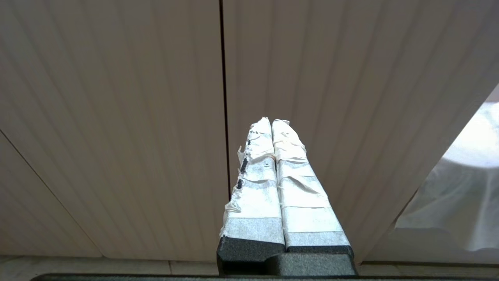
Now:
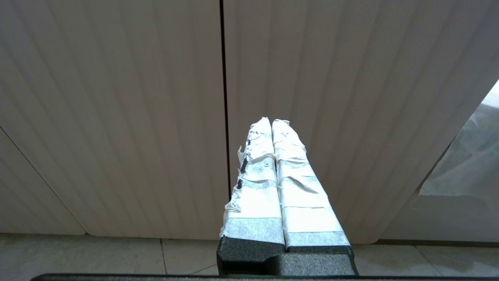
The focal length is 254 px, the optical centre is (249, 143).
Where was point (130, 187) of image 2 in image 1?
[145, 222]
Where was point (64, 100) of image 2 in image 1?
[95, 162]
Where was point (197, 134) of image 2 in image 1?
[203, 185]
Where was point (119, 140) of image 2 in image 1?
[138, 189]
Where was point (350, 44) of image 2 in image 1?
[327, 126]
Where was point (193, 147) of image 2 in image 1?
[200, 194]
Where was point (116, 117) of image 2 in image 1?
[137, 173]
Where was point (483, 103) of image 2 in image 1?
[443, 156]
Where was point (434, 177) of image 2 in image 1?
[406, 214]
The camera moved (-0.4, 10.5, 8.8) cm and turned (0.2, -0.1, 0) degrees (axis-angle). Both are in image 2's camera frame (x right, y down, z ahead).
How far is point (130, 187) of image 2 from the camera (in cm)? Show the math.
Same point in image 1: (145, 222)
Lens distortion: small
Without the rotation = (145, 222) rotated by (-0.2, 0.1, 0) degrees = (145, 223)
Parallax in y = 223 − 187 = 36 px
Pixels from centre = 223 − 143 = 80 px
Depth = (focal length × move down − pixels from centre × move ahead) ÷ parallax = (254 × 10.5 − 80 × 8.8) ÷ 36 = (2667 − 704) ÷ 36 = 1963 ÷ 36 = 54.5 cm
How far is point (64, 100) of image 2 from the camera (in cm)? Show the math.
Same point in image 1: (95, 162)
Lens distortion: small
Without the rotation = (95, 162) rotated by (-0.2, 0.1, 0) degrees = (96, 163)
Parallax in y = 163 − 100 = 63 px
Pixels from centre = 163 − 143 = 20 px
Depth = (focal length × move down − pixels from centre × move ahead) ÷ parallax = (254 × 10.5 − 20 × 8.8) ÷ 63 = (2667 − 176) ÷ 63 = 2491 ÷ 63 = 39.5 cm
